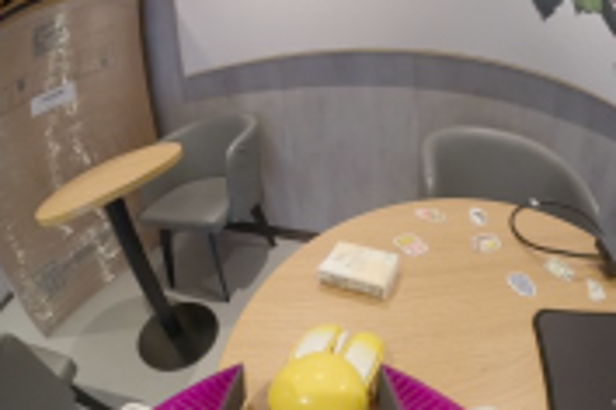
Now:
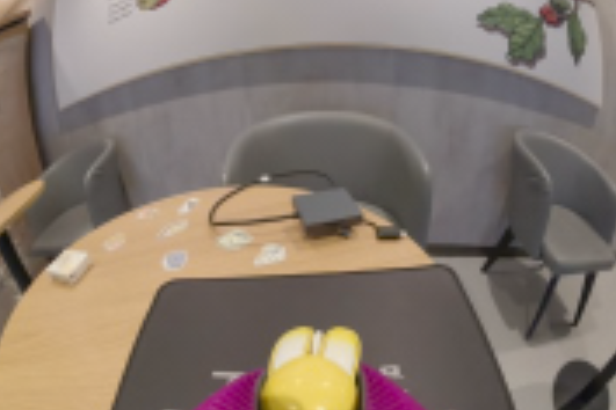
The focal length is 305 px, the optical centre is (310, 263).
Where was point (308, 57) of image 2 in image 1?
[479, 71]
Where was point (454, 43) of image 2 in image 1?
[600, 86]
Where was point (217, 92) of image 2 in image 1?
[383, 87]
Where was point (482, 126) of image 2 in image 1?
[615, 170]
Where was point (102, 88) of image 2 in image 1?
[244, 60]
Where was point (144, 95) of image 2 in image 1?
[296, 76]
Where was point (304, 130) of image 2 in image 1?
[484, 146]
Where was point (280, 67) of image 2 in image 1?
[452, 75]
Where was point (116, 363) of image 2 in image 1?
out of view
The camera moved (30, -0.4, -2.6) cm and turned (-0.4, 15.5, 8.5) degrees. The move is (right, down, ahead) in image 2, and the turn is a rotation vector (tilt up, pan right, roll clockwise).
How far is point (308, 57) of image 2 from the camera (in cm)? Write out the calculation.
Match in image 1: (479, 71)
Lens distortion: too large to triangulate
Estimated depth ≈ 101.9 cm
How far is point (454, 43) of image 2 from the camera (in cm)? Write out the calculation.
Match in image 1: (600, 86)
Lens distortion: too large to triangulate
Estimated depth ≈ 85.9 cm
